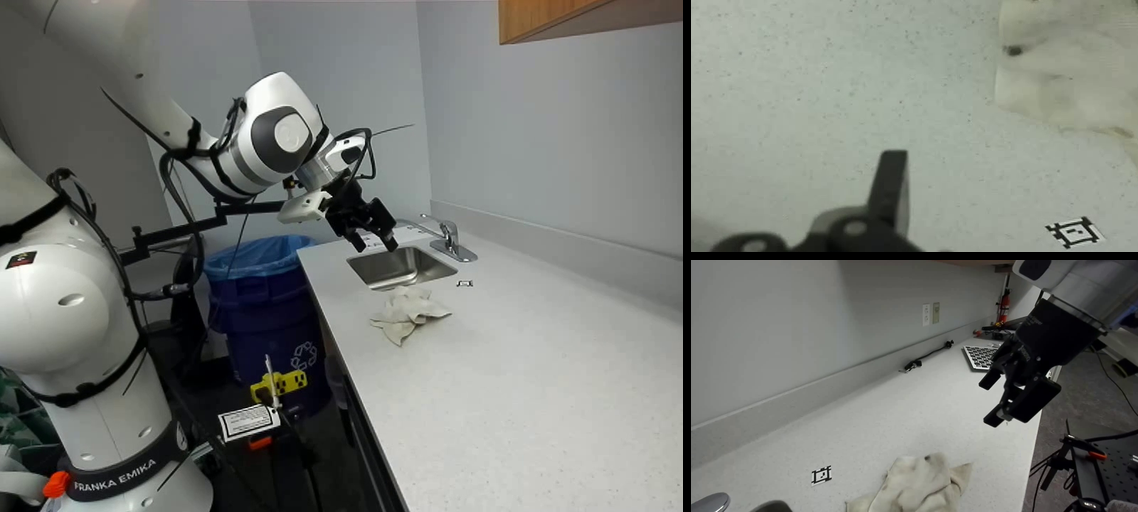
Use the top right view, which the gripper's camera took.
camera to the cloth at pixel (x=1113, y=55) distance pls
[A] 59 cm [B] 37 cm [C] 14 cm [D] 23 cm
[B]
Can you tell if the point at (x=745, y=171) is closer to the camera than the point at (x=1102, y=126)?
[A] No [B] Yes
[A]
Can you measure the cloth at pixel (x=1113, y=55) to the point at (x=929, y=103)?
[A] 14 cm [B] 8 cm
[A]
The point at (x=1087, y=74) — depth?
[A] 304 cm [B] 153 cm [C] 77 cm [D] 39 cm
[D]
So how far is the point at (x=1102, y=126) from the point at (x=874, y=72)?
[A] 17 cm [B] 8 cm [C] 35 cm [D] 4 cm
[A]
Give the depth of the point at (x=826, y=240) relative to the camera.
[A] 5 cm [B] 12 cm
[B]
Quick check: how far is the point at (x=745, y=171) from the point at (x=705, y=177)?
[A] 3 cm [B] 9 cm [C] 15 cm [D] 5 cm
[D]
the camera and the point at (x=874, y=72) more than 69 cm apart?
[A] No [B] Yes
[A]
